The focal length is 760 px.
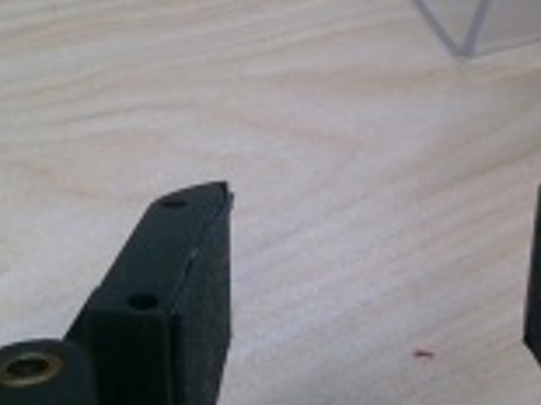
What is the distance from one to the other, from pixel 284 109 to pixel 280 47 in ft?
0.064

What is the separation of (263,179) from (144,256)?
6.7cm

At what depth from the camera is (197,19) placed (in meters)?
0.181

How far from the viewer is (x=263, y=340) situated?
133 millimetres

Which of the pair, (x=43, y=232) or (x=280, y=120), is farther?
(x=280, y=120)

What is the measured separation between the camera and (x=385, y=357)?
5.22 inches

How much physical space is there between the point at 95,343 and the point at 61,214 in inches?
2.83

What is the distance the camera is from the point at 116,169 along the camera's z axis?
15.3cm

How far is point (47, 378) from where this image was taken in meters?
0.072

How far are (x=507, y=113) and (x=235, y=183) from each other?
6.6 cm

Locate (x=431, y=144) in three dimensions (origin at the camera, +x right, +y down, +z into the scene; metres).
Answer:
(0.035, -0.012, 0.164)

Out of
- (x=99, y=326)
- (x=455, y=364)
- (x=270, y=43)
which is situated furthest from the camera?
(x=270, y=43)

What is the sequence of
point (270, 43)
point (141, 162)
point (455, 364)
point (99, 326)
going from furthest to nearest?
point (270, 43), point (141, 162), point (455, 364), point (99, 326)

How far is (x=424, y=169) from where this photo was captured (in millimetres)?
159

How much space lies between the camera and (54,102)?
162 millimetres

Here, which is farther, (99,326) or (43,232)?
(43,232)

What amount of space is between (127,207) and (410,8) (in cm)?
9.0

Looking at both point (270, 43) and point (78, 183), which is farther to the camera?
point (270, 43)

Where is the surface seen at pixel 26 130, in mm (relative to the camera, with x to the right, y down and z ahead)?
(-49, -14, 157)

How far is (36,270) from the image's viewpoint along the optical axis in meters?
0.138

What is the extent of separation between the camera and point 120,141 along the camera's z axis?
157 millimetres

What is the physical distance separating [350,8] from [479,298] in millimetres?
83

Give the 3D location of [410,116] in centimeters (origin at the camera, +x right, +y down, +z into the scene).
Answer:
(3.1, -1.9, 16.8)
